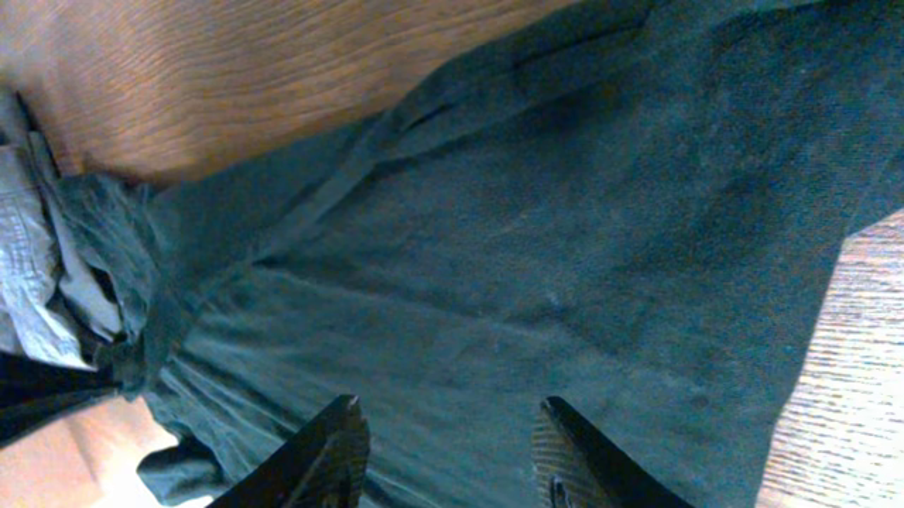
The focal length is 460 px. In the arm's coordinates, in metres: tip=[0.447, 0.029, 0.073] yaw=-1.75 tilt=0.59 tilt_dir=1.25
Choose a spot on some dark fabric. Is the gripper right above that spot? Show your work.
Dark fabric: pixel (560, 233)
Where the gripper would land: (579, 287)
Error right in the picture ≈ -0.009 m
Error up in the picture ≈ 0.018 m
Picture right, in the arm's axes = (cos(yaw), sin(yaw)) = (cos(-1.75), sin(-1.75)) = (-0.178, -0.984)
Picture up, in the arm's axes = (-sin(yaw), cos(yaw)) = (0.984, -0.178)
Move = error right × picture right + error up × picture up = -0.009 × (-0.178, -0.984) + 0.018 × (0.984, -0.178) = (0.019, 0.006) m
New position = tip + move = (0.447, 0.029) + (0.019, 0.006) = (0.466, 0.035) m
Distance to move = √(0.019² + 0.006²) = 0.01992 m
Lined up (within 0.02 m)? 0.01992 < 0.02, so yes
